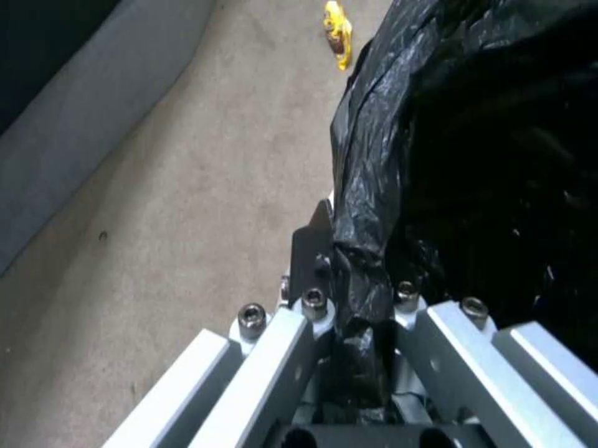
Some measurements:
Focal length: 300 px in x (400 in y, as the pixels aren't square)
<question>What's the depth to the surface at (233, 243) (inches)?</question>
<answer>21.9 in</answer>
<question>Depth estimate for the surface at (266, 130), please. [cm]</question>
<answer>68.5 cm</answer>
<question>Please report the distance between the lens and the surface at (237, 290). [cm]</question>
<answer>51.0 cm</answer>
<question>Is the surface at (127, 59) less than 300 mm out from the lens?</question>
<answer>No</answer>
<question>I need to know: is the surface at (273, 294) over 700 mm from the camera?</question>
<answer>No</answer>
